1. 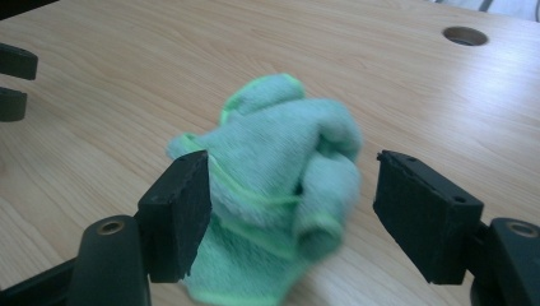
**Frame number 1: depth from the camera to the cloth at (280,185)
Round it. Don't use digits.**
fourteen centimetres

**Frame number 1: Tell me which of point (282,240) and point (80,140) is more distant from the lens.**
point (80,140)

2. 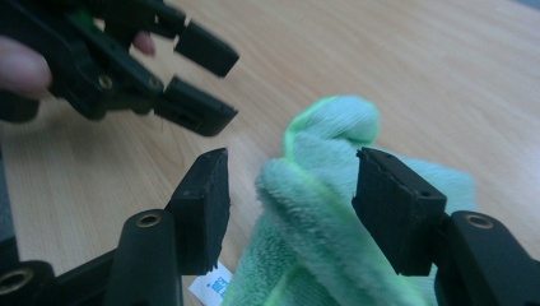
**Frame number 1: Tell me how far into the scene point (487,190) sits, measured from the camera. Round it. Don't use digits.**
nineteen centimetres

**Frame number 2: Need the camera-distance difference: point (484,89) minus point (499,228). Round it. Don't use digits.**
twenty centimetres

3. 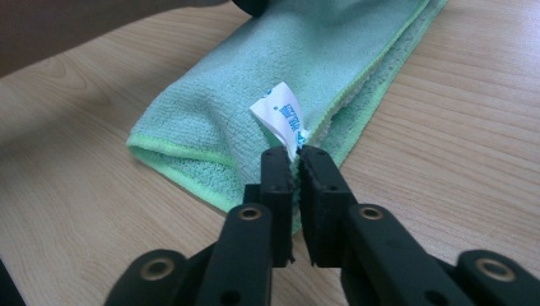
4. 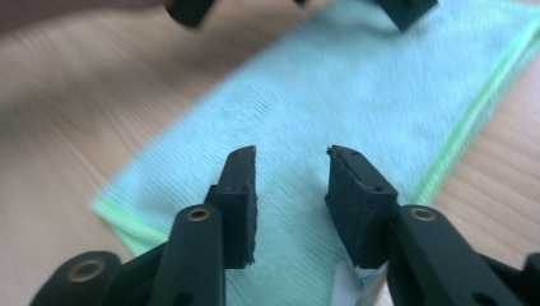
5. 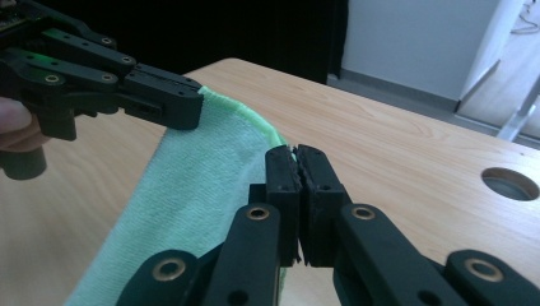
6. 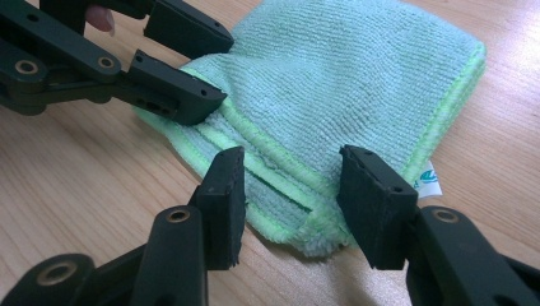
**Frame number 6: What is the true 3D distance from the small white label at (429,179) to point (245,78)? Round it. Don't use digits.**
nine centimetres

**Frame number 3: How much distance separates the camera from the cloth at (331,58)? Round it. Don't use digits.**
seventeen centimetres

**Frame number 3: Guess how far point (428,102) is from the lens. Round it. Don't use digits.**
fifteen centimetres

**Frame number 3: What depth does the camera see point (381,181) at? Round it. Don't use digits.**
thirteen centimetres

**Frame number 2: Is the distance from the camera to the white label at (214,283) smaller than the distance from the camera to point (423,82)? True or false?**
true

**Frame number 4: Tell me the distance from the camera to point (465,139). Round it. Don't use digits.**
thirteen centimetres

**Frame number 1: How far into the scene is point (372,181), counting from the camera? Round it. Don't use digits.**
twenty centimetres

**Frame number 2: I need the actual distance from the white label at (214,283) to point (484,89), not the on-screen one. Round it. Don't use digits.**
twenty-nine centimetres

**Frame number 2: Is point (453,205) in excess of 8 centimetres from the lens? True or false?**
true

